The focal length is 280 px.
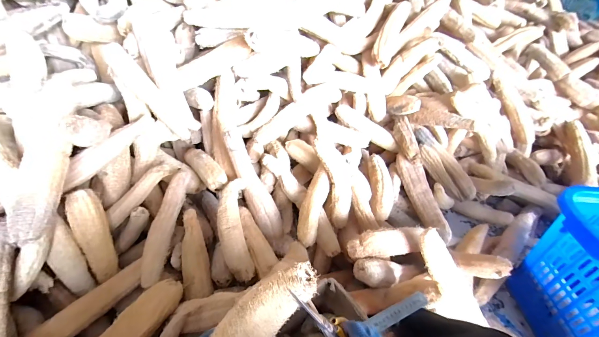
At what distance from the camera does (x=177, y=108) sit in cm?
90.9

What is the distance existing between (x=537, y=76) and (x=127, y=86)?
2010mm

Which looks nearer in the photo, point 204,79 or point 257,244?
point 257,244

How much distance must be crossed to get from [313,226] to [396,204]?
464 millimetres

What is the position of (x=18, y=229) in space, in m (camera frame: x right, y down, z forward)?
(-0.539, 0.118, 0.538)

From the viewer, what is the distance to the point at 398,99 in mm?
1224

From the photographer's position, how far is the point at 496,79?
1.354 meters

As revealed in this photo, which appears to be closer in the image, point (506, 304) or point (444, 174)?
point (506, 304)

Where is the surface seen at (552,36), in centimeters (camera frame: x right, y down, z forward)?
(156.2, -81.6, 173.7)

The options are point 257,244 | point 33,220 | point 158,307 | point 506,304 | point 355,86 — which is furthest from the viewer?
point 355,86

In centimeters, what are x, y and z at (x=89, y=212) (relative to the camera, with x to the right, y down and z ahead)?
(-53.0, 11.0, 70.9)

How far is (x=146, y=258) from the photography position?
28.91 inches

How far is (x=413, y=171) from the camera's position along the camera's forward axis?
1.088 metres

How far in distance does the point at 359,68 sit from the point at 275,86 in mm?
454

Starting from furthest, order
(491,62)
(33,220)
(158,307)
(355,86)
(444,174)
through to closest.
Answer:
(491,62) > (355,86) > (444,174) > (158,307) > (33,220)

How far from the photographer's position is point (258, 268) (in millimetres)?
754

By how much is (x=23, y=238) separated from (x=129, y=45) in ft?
1.991

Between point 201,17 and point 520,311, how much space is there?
1435 millimetres

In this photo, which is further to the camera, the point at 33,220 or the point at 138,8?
the point at 138,8

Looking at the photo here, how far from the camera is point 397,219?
104.7 centimetres

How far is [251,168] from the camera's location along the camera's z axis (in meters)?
0.890

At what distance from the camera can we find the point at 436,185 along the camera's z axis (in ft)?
3.430

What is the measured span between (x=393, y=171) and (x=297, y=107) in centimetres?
46.2
